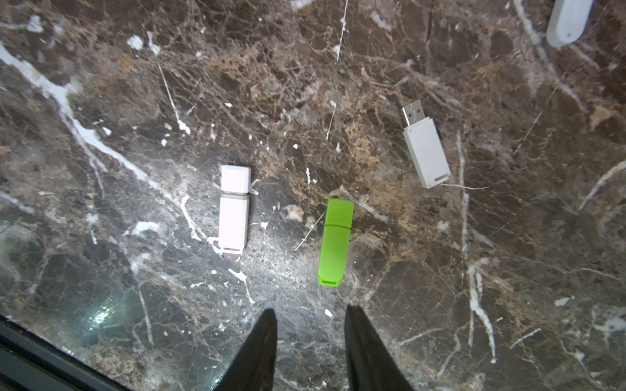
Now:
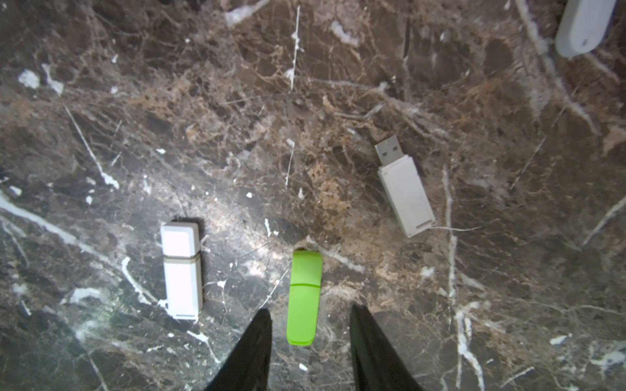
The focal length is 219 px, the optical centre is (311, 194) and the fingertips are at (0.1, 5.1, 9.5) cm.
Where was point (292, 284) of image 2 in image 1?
[327, 225]
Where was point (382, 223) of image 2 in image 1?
[405, 178]
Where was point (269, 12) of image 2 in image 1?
[324, 1]
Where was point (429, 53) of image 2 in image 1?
[446, 39]
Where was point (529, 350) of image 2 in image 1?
[535, 311]
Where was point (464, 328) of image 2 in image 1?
[475, 283]
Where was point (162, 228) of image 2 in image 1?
[223, 167]
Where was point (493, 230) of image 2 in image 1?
[500, 190]
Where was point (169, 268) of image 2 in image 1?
[224, 203]
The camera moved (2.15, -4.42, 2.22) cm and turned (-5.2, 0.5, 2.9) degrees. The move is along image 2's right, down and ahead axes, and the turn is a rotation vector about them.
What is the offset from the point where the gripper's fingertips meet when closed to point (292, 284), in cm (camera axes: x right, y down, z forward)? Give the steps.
In image 1: (327, 225)
Lens distortion: small
With the camera's turn undone = (327, 225) rotated by (5.2, -0.5, -2.9) degrees = (326, 204)
Disparity in y = 204 - 284 = -80 px
Pixels from centre = 204 - 194 = 10 px
Depth = (focal length × move down - pixels from centre × move ahead) / disparity = (219 × (-4.42) - 10 × 2.22) / (-80) = (-967.98 - 22.2) / (-80) = -990.18 / (-80) = 12.4 cm
Right of the camera ≈ -1.1 cm
Down from the camera ≈ 4.8 cm
From the fingertips = (right, down, depth) - fingertips = (-1.1, 4.8, 12.4) - (0.1, 5.1, 9.5) = (-1.2, -0.3, 2.9) cm
Between the fingers? no
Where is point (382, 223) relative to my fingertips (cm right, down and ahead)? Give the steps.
In image 1: (405, 178)
Lens distortion: small
With the camera's turn undone = (405, 178) rotated by (5.2, -0.5, -2.9) degrees = (402, 153)
Disparity in y = 153 - 223 = -70 px
Pixels from centre = 153 - 194 = -41 px
Depth = (focal length × move down - pixels from centre × move ahead) / disparity = (219 × (-4.42) - (-41) × 2.22) / (-70) = (-967.98 - (-91.02)) / (-70) = -876.96 / (-70) = 12.5 cm
Right of the camera = (x - centre x) × depth / focal length = (382 - 311) × 12.5 / 219 = 4.1 cm
Down from the camera = (y - centre y) × depth / focal length = (223 - 194) × 12.5 / 219 = 1.7 cm
From the fingertips = (right, down, depth) - fingertips = (4.1, 1.7, 12.5) - (0.1, 5.1, 9.5) = (4.0, -3.4, 3.0) cm
Between the fingers? no
